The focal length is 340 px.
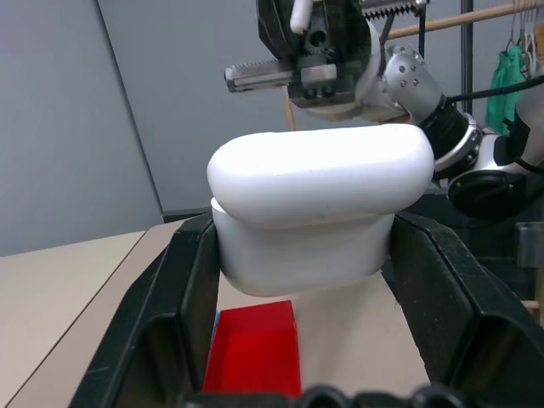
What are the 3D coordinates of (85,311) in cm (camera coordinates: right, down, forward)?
(-26.0, 14.7, 46.0)

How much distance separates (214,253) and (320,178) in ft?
0.12

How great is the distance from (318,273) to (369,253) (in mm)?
15

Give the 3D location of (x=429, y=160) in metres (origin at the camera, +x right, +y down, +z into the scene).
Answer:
(0.035, -0.010, 0.073)

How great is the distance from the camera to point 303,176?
0.07 m

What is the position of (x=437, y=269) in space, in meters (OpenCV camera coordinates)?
(0.034, 0.013, 0.069)

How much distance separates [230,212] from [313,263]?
29mm

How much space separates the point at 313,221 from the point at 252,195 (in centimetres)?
1.6

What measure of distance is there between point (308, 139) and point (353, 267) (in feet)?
0.13

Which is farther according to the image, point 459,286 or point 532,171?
point 532,171

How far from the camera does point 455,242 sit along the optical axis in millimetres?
74

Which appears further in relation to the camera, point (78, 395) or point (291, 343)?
point (291, 343)

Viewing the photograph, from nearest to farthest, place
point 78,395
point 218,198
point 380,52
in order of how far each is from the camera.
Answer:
1. point 78,395
2. point 218,198
3. point 380,52

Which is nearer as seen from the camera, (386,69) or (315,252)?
(315,252)

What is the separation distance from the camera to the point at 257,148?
7.1cm

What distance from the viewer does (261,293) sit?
0.09 metres

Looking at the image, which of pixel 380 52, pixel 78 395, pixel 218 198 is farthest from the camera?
pixel 380 52

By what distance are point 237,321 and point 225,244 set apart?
0.912ft

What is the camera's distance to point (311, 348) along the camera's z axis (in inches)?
12.17

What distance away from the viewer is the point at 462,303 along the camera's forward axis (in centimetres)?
6.1

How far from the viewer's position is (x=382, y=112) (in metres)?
0.29

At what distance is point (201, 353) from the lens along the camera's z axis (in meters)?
0.07

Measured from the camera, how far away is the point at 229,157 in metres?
0.07
